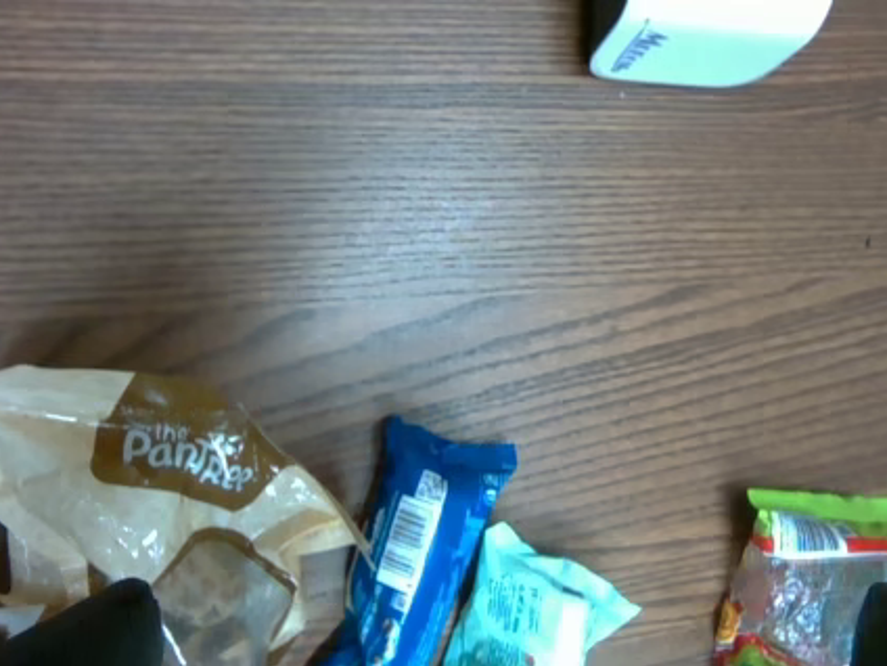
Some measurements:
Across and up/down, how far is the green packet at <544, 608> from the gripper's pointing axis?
right: 2.0 cm, then down: 14.1 cm
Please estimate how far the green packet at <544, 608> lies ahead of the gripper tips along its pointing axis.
roughly 14.4 cm
